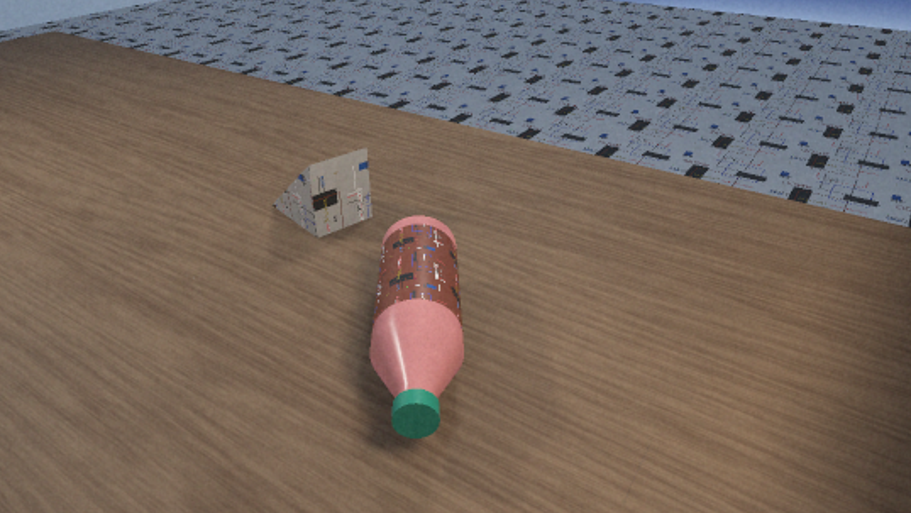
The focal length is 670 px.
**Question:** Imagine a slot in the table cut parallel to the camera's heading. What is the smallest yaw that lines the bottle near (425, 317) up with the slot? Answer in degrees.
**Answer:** Approx. 2°

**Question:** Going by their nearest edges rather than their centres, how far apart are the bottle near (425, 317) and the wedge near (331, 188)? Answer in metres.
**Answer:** Approx. 0.108 m

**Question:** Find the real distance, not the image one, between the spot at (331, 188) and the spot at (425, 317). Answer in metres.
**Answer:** Approx. 0.258 m

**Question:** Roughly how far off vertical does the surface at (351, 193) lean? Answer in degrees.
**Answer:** Approx. 0°

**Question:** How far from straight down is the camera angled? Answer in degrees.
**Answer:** Approx. 58°

